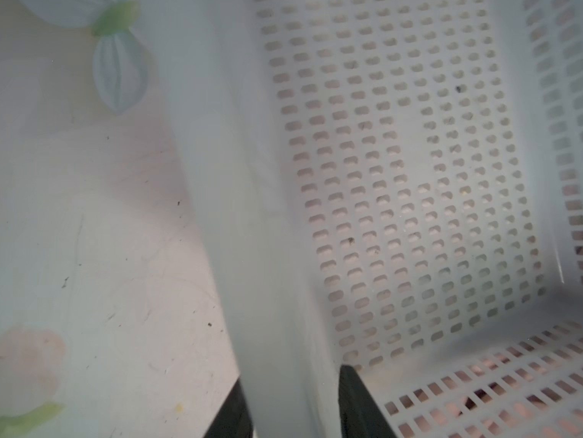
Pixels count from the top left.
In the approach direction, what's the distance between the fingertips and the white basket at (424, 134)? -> That'd be 0.10 m.
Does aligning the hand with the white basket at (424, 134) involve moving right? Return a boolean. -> true
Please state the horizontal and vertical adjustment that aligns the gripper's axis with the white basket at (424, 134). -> It's 0.08 m to the right and 0.06 m up in the gripper's frame.
